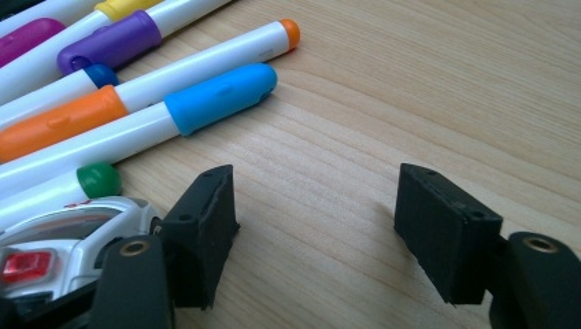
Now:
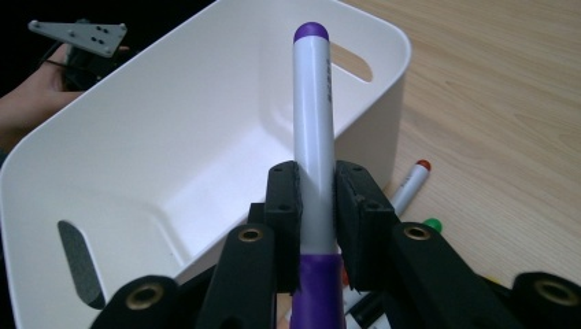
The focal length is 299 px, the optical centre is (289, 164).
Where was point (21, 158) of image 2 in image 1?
out of view
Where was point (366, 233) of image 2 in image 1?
on the gripper
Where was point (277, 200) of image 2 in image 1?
on the gripper
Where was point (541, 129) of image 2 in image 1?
out of view
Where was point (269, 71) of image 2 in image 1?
out of view
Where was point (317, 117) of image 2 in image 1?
out of view
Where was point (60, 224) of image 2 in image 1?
out of view
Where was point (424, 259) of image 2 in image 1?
on the gripper
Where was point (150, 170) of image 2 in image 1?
out of view
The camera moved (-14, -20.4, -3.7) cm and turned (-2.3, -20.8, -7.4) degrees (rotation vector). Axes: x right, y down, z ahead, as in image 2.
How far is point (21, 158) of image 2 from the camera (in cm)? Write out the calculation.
Match in image 1: out of view, so can't triangulate
Depth: about 21.7 cm
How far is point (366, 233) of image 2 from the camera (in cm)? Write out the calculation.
Match in image 1: it moves with the camera, so can't triangulate
Depth: about 7.1 cm
